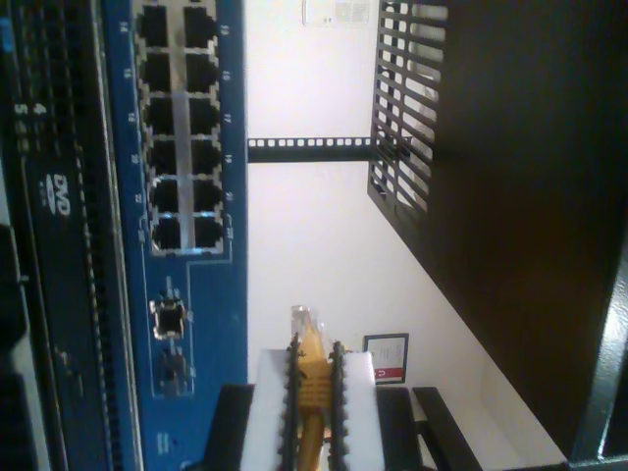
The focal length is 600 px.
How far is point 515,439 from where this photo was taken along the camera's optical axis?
292.4 cm

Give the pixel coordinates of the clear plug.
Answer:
(299, 318)

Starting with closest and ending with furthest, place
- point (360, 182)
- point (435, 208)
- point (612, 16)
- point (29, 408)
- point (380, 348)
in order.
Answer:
point (29, 408) < point (612, 16) < point (435, 208) < point (360, 182) < point (380, 348)

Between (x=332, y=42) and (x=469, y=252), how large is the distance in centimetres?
198.2

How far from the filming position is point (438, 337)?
2.991 m

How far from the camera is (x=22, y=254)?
0.652 feet

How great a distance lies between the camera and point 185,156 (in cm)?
20.8

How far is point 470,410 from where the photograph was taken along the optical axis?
3189 millimetres

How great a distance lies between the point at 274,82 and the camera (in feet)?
7.483

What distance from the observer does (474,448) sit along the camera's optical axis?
3.018 m

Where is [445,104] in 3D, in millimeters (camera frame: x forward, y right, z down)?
(425, 88, -91)

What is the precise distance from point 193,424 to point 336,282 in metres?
2.533

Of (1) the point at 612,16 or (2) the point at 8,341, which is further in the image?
(1) the point at 612,16

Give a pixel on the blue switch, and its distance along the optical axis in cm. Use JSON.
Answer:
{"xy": [211, 325], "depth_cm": 23.5}

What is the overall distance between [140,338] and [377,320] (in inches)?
107.24

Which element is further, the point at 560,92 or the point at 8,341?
the point at 560,92

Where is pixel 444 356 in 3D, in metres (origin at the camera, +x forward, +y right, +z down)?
(3.053, 0.630, 0.628)

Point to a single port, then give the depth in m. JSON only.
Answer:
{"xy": [168, 318], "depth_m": 0.229}

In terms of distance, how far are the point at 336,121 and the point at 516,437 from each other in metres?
1.786

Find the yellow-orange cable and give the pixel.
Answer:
(312, 364)

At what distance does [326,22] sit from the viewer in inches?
87.42
